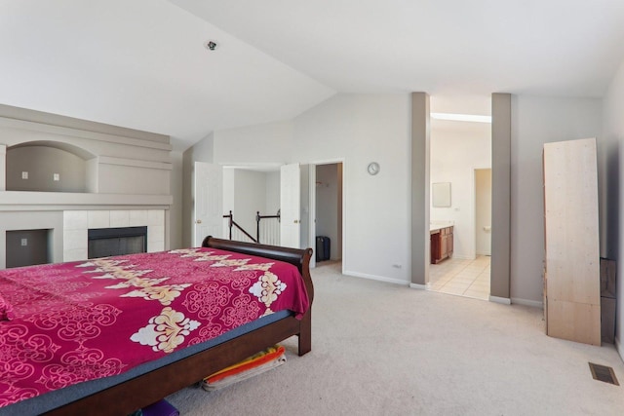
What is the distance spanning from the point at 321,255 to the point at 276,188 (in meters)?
3.14

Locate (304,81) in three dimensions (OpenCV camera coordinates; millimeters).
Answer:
(-114, -1970, 4809)

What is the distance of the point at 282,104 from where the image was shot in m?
5.46

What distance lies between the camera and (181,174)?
22.8 ft

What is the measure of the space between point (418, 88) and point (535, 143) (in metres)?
1.59

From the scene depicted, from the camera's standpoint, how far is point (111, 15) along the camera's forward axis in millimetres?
3064

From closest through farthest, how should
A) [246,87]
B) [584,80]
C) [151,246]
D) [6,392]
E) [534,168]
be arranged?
1. [6,392]
2. [584,80]
3. [534,168]
4. [246,87]
5. [151,246]

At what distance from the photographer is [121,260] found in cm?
267

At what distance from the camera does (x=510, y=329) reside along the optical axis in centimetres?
300

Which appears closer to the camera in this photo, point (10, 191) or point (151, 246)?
point (10, 191)

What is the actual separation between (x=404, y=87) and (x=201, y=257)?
349 cm

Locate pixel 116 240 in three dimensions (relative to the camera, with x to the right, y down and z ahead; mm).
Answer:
(-3404, 560, 5387)

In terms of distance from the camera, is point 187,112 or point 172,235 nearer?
point 187,112

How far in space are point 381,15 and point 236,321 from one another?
2611mm

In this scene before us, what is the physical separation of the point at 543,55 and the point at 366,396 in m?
3.14

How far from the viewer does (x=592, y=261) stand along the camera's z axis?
2.69 meters

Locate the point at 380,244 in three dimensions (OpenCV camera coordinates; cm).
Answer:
(109, 57, 489)

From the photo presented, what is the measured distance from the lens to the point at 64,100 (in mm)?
4285

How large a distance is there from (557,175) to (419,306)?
1944 millimetres

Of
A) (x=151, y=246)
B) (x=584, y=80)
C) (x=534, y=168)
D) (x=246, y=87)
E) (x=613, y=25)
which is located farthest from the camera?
(x=151, y=246)

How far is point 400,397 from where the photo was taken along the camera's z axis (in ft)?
6.39

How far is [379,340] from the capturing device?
108 inches
